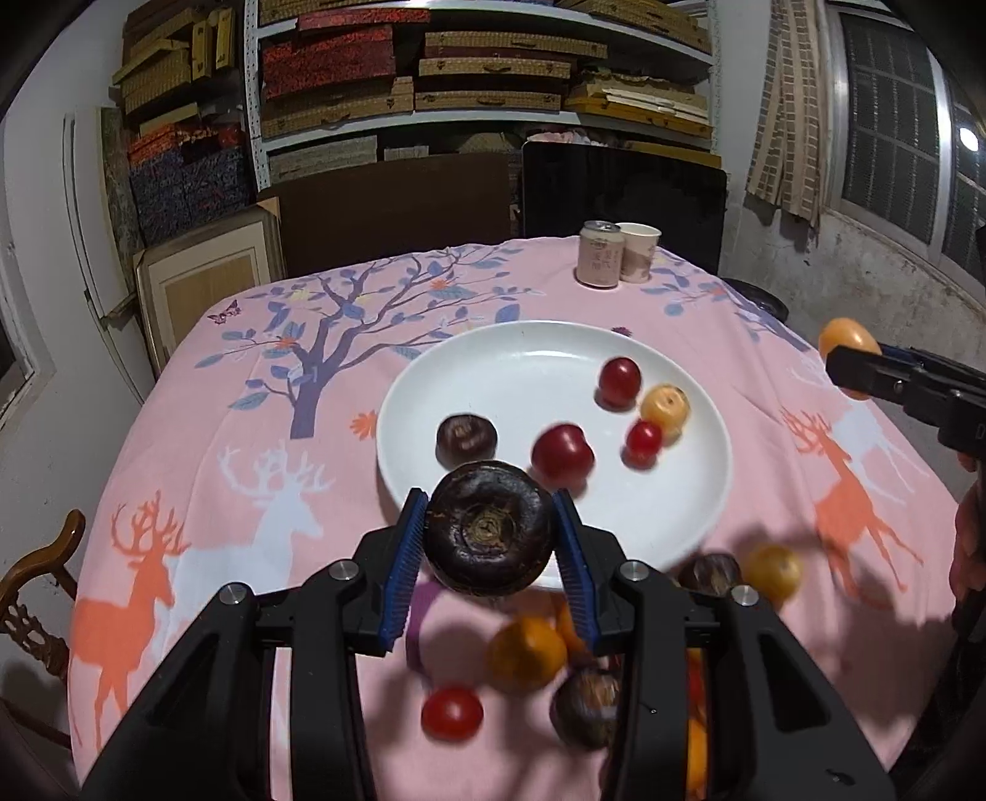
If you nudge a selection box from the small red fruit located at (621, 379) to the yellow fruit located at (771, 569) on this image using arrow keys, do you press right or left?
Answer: right
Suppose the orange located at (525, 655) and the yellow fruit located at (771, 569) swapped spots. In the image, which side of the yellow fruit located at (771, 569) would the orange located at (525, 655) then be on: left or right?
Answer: right
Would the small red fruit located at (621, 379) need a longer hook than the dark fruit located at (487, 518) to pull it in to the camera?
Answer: yes
